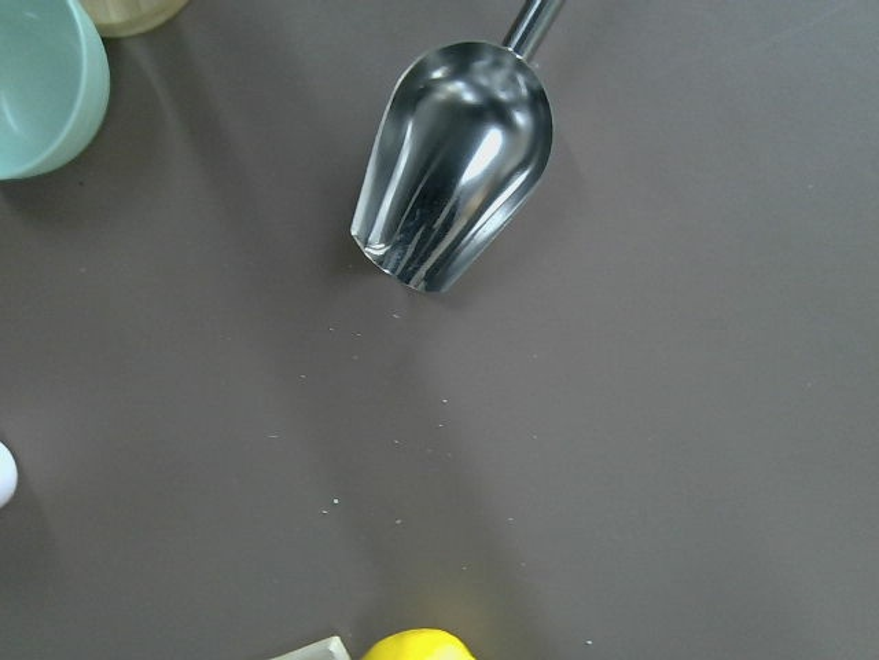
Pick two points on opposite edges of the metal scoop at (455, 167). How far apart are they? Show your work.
Actual size: about 14.5 cm
Endpoints: (417, 289), (494, 45)
Size in the image = sqrt((494 - 417)^2 + (289 - 45)^2) = 256 px
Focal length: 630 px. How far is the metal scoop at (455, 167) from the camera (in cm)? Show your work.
Depth = focal length * actual size / size in the image = 630 * 14.5 / 256 = 35.7 cm
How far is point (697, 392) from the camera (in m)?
0.387
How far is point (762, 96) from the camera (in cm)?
36.7
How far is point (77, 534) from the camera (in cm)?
46.1
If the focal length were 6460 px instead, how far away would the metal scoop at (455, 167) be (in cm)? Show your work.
Depth = focal length * actual size / size in the image = 6460 * 14.5 / 256 = 365.9 cm
